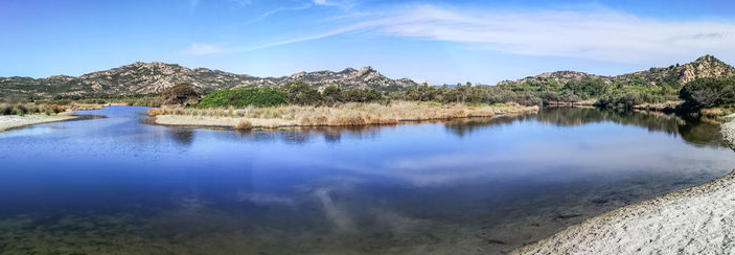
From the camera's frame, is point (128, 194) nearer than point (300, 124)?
Yes

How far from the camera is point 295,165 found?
19648 millimetres

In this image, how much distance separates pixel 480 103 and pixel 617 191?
59.5 metres

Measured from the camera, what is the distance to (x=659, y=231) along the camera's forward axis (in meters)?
8.52

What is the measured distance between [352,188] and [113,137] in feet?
75.7

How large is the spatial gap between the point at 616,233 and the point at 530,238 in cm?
171

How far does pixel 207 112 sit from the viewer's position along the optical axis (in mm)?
47812

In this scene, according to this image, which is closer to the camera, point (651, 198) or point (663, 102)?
point (651, 198)

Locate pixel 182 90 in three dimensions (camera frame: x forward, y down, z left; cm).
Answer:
(7150, -605, 3015)

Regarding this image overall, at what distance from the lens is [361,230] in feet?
34.4

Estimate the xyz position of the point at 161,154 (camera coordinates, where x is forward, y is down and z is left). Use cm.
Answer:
(2302, 140, 1080)

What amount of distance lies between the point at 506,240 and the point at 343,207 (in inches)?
193

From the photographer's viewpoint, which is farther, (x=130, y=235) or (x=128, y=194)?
(x=128, y=194)

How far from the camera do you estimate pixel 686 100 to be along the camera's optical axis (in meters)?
61.8

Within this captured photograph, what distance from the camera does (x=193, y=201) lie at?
1350 cm

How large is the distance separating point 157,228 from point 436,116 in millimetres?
41656

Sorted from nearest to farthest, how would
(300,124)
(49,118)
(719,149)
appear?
1. (719,149)
2. (300,124)
3. (49,118)

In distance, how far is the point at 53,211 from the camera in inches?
482

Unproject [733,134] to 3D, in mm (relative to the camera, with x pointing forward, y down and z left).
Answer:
(29007, 466, -25033)

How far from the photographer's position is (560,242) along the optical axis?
8.87m

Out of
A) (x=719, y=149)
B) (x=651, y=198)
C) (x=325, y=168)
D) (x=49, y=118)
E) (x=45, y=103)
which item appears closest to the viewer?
(x=651, y=198)

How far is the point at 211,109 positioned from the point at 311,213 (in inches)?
1647

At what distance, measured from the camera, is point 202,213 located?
12.1 meters
